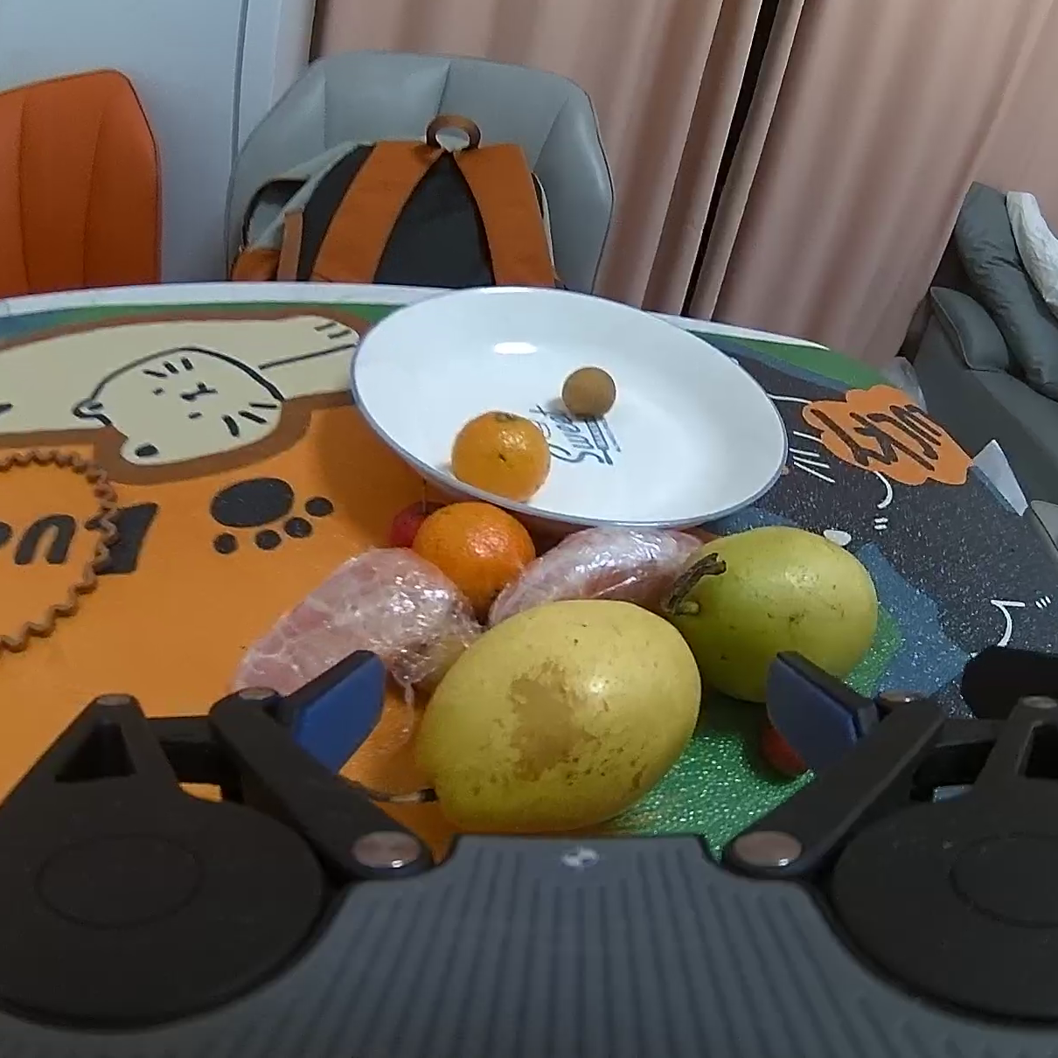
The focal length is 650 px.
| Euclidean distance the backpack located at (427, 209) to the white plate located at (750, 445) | 0.495 meters |
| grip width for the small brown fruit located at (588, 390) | 0.028 meters |
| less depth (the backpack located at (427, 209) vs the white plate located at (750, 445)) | the white plate |
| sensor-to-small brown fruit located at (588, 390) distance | 0.324 meters |
